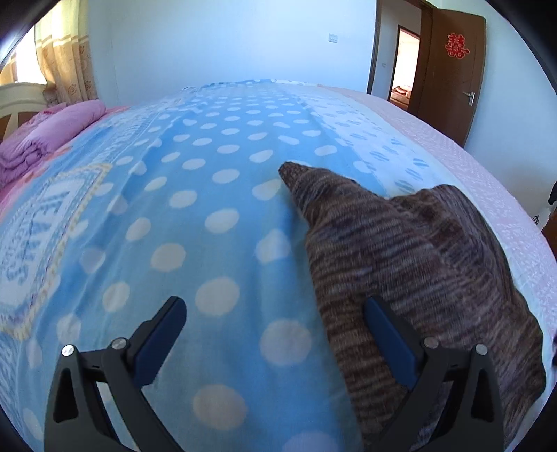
range to the surface at x=336, y=250 - 0.12 metres
depth of the garment @ x=411, y=264 - 0.10 metres
farther from lens, the surface at x=125, y=274 or the surface at x=270, y=74 - the surface at x=270, y=74
the surface at x=362, y=264 distance to camera - 0.11 metres
depth reading for the surface at x=167, y=332 - 0.09 metres
the surface at x=213, y=247 distance to camera - 0.16 metres
the surface at x=418, y=313 distance to camera - 0.09 metres
